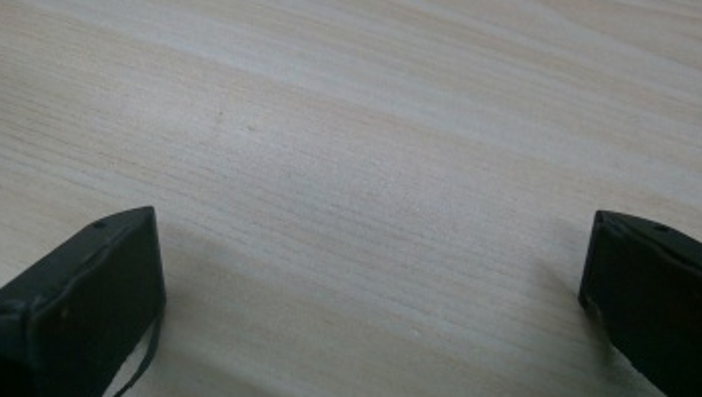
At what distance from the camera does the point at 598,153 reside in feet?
0.398

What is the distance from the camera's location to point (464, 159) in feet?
0.389

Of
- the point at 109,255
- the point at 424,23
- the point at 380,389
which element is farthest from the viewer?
the point at 424,23

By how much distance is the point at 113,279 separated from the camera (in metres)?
0.066

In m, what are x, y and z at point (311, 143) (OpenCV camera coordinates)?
(-0.011, -0.015, 0.119)

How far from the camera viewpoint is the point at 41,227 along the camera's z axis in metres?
0.105

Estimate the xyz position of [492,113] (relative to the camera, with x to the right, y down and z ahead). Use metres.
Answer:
(0.040, -0.024, 0.126)

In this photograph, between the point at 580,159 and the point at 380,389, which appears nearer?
the point at 380,389

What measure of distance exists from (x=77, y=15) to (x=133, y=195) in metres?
0.073

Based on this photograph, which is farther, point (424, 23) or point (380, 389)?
point (424, 23)

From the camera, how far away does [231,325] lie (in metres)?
0.097

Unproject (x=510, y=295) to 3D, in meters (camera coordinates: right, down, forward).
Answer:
(0.037, 0.023, 0.103)

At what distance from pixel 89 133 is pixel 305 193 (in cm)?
6.4

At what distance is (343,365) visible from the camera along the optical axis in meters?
0.095

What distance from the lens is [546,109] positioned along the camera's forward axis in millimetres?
127

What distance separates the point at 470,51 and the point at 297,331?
3.86 inches

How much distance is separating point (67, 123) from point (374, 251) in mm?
93

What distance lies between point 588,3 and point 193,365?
0.162 m

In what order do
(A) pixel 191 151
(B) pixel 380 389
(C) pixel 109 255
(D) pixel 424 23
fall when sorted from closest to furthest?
(C) pixel 109 255 → (B) pixel 380 389 → (A) pixel 191 151 → (D) pixel 424 23

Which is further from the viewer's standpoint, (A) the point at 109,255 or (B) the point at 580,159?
(B) the point at 580,159

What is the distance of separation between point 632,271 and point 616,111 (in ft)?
0.232

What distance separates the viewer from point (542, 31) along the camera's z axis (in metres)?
0.141

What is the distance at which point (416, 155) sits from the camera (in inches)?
4.67
